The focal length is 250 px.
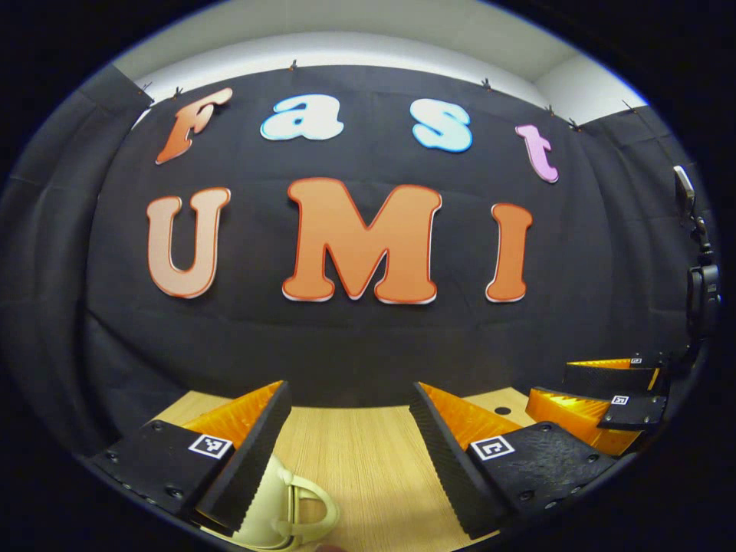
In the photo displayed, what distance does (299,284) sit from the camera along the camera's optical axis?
1.884 ft

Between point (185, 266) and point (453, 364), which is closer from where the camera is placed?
point (185, 266)

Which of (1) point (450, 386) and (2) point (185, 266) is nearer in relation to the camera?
(2) point (185, 266)

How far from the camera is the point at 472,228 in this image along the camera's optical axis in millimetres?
629

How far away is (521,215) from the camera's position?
2.081 feet

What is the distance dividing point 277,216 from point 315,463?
687mm

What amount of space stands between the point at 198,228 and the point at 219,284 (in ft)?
0.591

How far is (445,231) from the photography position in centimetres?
62.1

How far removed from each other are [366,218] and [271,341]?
1.432ft

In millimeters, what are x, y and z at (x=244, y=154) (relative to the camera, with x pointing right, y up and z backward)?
(-331, 381, -531)

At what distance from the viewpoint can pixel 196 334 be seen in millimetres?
557

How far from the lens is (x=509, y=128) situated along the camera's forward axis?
2.066 feet

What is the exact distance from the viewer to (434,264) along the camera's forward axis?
625 mm

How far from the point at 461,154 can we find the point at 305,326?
2.330 feet

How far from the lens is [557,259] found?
68.3cm

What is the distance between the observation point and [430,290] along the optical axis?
62.6 cm

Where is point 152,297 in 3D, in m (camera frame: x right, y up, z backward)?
(-0.640, -0.068, -0.518)

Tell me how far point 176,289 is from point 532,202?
1.142 metres

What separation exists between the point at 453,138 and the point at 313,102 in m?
0.444

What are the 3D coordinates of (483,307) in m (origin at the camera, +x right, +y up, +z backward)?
(0.337, -0.100, -0.653)
